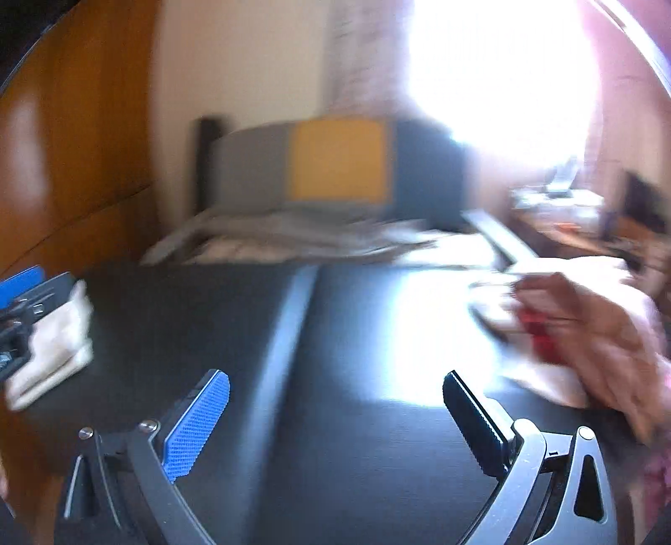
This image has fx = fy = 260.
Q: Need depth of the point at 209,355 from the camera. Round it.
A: The camera is 0.33 m from the point at 209,355.
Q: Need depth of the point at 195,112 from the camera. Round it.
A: The camera is 0.94 m from the point at 195,112.
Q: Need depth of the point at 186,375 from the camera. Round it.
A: The camera is 0.30 m from the point at 186,375.
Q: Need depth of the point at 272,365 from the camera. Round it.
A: The camera is 0.32 m from the point at 272,365.
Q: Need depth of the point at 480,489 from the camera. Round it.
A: The camera is 0.17 m from the point at 480,489.
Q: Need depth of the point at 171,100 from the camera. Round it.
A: The camera is 0.88 m from the point at 171,100.
